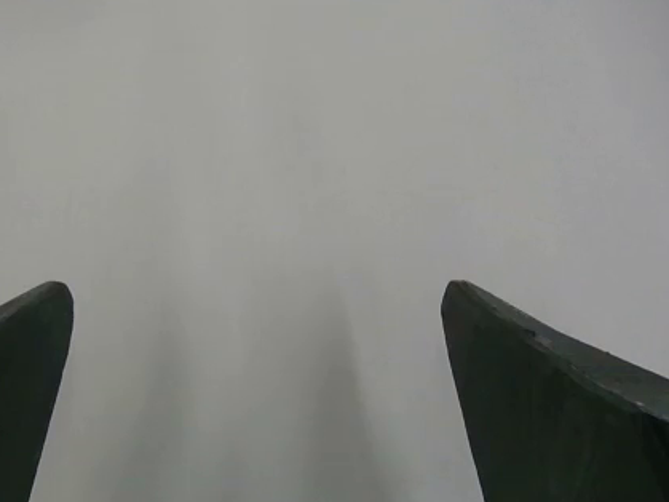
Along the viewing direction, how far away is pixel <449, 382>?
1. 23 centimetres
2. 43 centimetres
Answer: 1.
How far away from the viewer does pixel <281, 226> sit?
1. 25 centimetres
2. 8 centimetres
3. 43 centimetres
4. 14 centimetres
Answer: 1.
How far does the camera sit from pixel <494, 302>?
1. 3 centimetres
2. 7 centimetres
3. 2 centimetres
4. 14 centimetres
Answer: 4.
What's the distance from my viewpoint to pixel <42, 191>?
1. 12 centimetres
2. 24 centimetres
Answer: 2.
